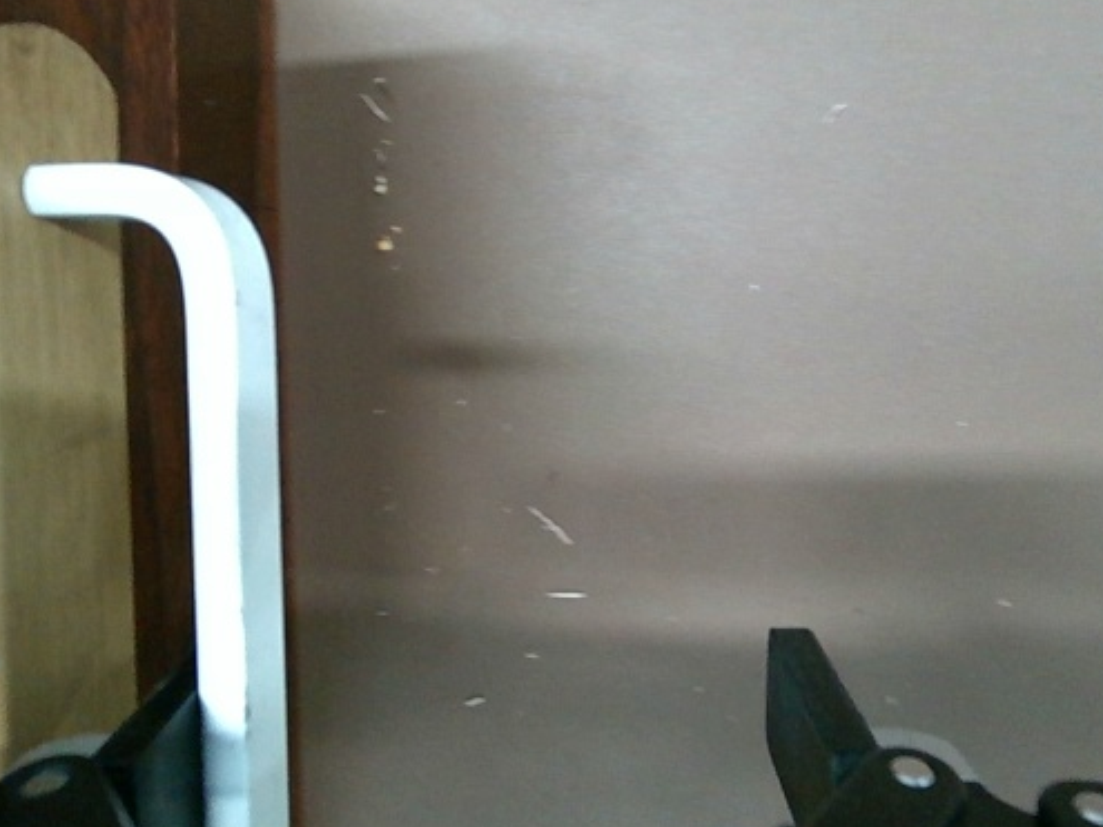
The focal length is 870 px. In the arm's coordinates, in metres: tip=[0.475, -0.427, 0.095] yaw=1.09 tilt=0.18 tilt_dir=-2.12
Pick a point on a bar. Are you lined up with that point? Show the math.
Bar: at (230, 522)
Spot straight below the gripper: (600, 505)
Gap right in the image ≈ -0.026 m
Gap up in the image ≈ 0.041 m
Image right, in the arm's axes = (cos(yaw), sin(yaw)) = (cos(1.09), sin(1.09)) = (0.462, 0.887)
Image up, in the arm's axes = (-sin(yaw), cos(yaw)) = (-0.887, 0.462)
Move = gap right * image right + gap up * image up = -0.026 * (0.462, 0.887) + 0.041 * (-0.887, 0.462) = (-0.048, -0.004) m
Target = tip + move = (0.475, -0.427) + (-0.048, -0.004) = (0.427, -0.431) m
Length of the move = sqrt((-0.048)^2 + (-0.004)^2) = 0.048 m
Lined up (within 0.02 m)? 0.048 >= 0.02, so no
